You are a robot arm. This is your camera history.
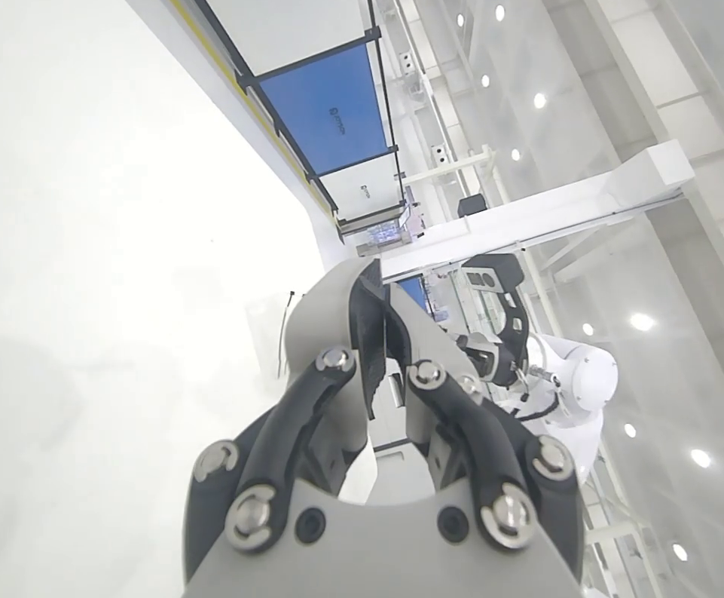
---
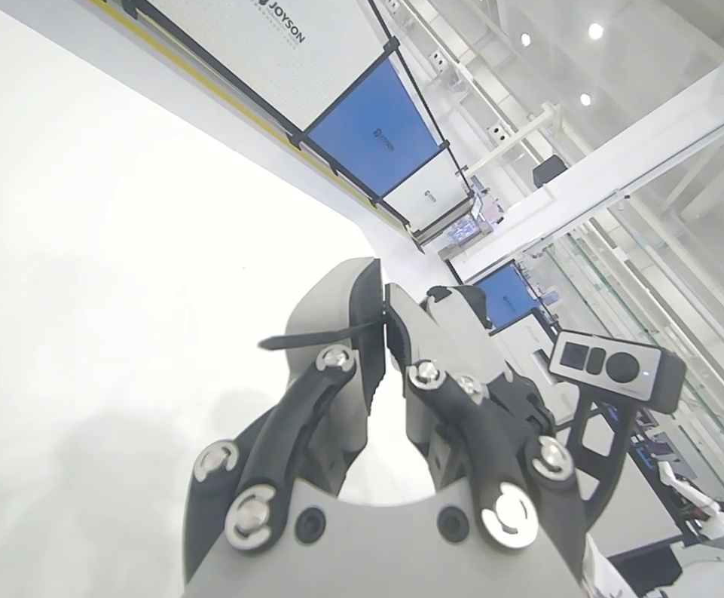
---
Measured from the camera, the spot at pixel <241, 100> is 6.5 feet away.
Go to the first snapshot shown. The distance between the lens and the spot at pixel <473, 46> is 14.8 feet.
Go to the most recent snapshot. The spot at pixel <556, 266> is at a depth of 16.7 feet.
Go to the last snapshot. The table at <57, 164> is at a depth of 0.8 feet.
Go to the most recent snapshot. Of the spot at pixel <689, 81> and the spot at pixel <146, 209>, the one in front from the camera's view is the spot at pixel <146, 209>.
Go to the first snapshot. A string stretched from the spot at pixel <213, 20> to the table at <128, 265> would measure 7.0 feet.
